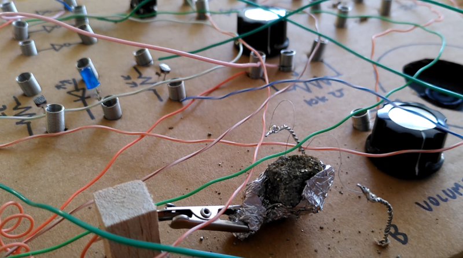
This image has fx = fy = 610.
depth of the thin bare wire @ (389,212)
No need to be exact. 0.23 m
